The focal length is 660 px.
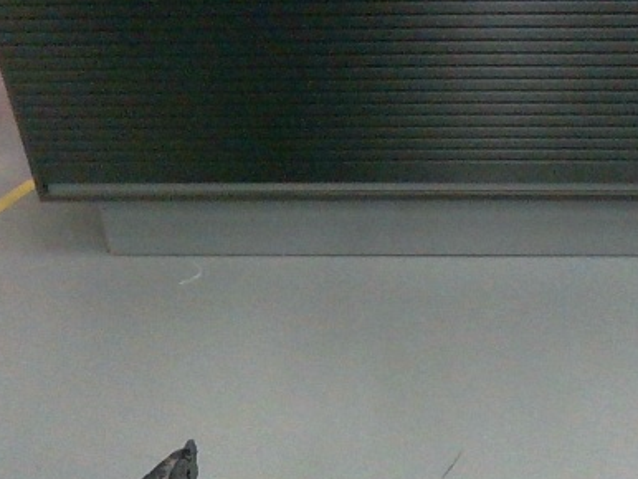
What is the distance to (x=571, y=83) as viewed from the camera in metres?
1.24

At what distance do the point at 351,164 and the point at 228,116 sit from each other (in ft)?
0.84

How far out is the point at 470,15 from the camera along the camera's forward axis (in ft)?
4.02

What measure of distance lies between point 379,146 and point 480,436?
63.8 centimetres

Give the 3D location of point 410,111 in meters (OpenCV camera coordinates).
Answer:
(0.179, -0.246, 1.304)

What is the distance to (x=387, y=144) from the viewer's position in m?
1.34

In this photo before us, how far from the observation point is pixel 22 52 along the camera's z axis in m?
1.38

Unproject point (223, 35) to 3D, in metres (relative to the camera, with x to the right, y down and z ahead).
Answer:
(-0.170, -0.374, 1.303)

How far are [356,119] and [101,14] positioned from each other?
49.9 centimetres

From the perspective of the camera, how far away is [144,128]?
1.40 meters

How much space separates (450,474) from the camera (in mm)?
862

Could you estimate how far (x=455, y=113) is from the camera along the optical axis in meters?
1.29

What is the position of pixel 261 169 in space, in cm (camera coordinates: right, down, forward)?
(-11.2, -14.0, 139.4)

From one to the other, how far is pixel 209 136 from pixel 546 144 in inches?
26.30

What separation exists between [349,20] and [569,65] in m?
0.41

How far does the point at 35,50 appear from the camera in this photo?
136.9 cm

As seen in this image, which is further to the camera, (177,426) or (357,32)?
(357,32)

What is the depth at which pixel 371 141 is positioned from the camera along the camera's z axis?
1.34 metres

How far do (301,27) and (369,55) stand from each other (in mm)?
132
